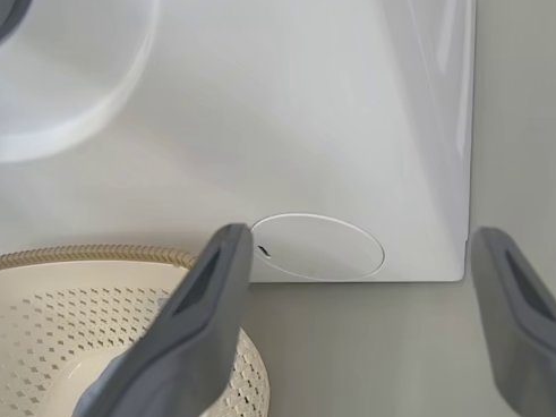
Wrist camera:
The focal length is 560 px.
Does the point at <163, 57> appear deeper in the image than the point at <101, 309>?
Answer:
no
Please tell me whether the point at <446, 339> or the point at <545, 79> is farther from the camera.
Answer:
the point at <545, 79>
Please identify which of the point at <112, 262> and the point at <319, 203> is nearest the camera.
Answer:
the point at <319, 203>
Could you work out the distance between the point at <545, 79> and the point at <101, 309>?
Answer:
19.1 inches
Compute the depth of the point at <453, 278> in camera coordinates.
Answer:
17.6 inches
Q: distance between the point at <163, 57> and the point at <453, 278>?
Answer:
11.3 inches
